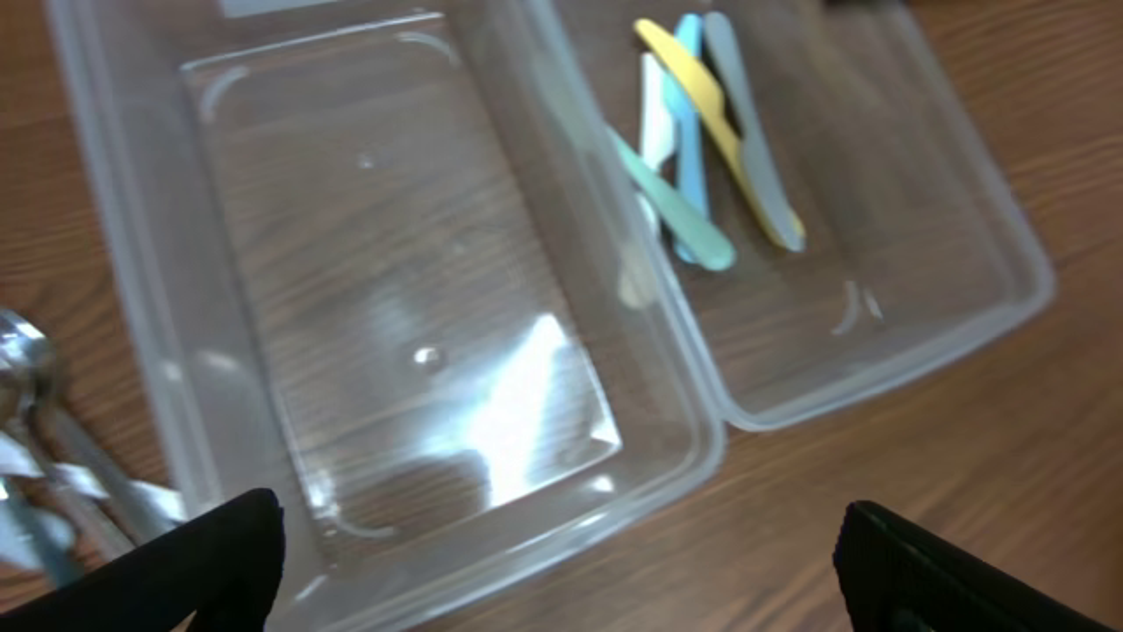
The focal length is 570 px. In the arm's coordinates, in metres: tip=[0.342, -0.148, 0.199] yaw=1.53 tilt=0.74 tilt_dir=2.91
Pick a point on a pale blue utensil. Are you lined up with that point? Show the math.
Pale blue utensil: at (688, 34)
Spot straight below the gripper: (490, 490)
Gap right in the image ≈ 0.117 m
Gap up in the image ≈ 0.290 m
Image right, in the arm's axes = (cos(yaw), sin(yaw)) = (cos(1.53), sin(1.53)) = (0.041, 0.999)
Image up, in the arm's axes = (-sin(yaw), cos(yaw)) = (-0.999, 0.041)
Move = gap right · image right + gap up · image up = 0.117 · (0.041, 0.999) + 0.290 · (-0.999, 0.041) = (-0.285, 0.129) m
Target = tip + move = (0.342, -0.148) + (-0.285, 0.129) = (0.057, -0.019) m
Distance to move = √((-0.285)² + 0.129²) = 0.313 m
Lined up (within 0.02 m)? 0.313 ≥ 0.02, so no
